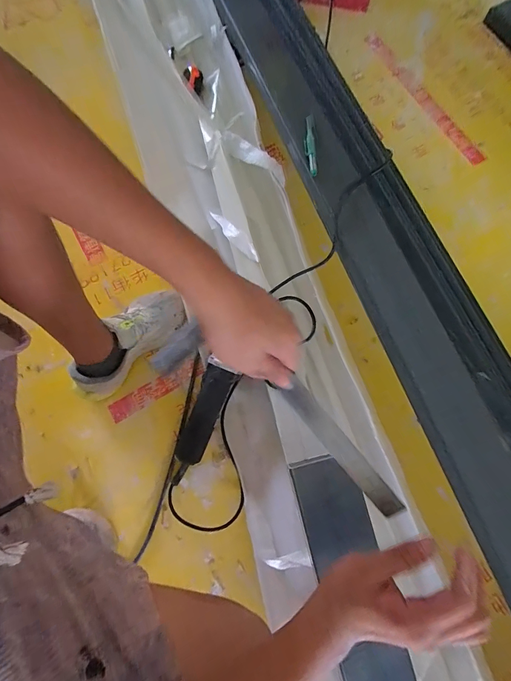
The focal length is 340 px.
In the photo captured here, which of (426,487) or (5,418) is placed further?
(426,487)

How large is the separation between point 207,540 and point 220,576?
7.2 cm

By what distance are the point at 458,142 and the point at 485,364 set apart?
0.64m

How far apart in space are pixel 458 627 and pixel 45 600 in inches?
15.10

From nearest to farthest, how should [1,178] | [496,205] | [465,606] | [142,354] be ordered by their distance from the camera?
[1,178] → [465,606] → [142,354] → [496,205]

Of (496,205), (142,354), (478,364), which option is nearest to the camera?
(478,364)

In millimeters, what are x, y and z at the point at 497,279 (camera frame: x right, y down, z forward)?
(549, -138, 776)

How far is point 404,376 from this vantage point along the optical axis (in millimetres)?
578

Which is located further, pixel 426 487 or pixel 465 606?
pixel 426 487

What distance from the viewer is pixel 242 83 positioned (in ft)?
3.01

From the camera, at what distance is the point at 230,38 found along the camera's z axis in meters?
0.84

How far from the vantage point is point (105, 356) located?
2.094 feet

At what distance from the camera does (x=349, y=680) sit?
446 millimetres

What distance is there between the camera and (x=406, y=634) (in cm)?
29.6

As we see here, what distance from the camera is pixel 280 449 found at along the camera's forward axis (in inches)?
28.79

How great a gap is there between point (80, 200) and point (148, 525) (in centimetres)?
63.9

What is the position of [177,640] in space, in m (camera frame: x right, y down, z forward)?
(-0.102, 0.392, 0.447)

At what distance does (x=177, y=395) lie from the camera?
29.17 inches

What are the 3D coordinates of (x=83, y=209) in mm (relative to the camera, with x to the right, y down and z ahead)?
(-137, -104, 271)

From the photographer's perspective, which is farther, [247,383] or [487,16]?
[487,16]

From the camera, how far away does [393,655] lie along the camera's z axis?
1.435ft

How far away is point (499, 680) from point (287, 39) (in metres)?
1.48

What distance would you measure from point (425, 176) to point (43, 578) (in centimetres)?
104.5
